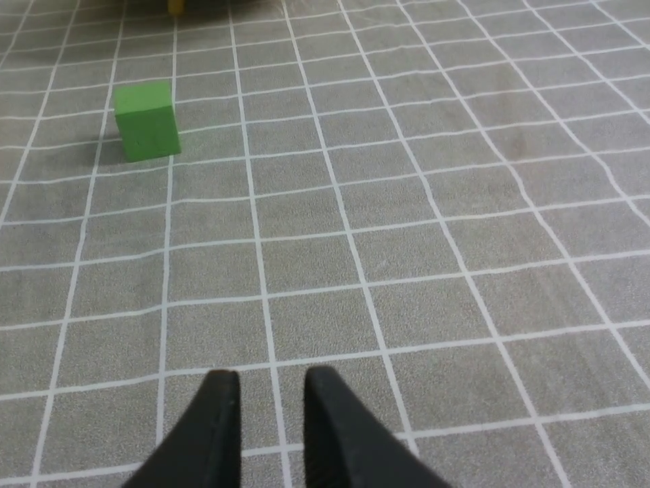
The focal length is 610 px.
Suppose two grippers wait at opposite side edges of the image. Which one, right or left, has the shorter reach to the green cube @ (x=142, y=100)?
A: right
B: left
B
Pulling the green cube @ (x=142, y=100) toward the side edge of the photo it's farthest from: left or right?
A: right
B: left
A
